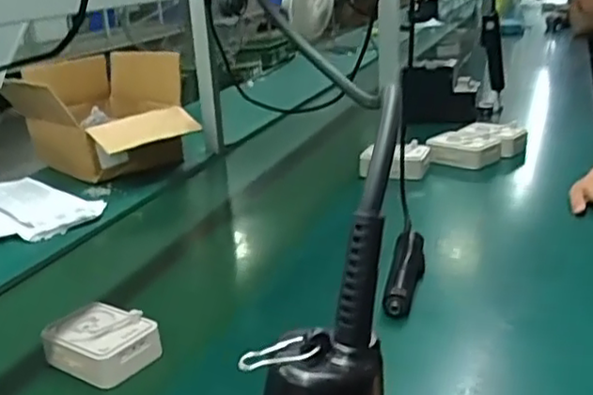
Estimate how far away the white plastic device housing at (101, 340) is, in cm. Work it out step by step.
Endpoints: (42, 346), (161, 346)
True size ≈ 14.7 cm
Size in pixels = 161 − 42 = 119 px
Focal length ≈ 660 px
Distance from the camera = focal length × true size / size in pixels = 660 × 14.7 / 119 = 81.5 cm
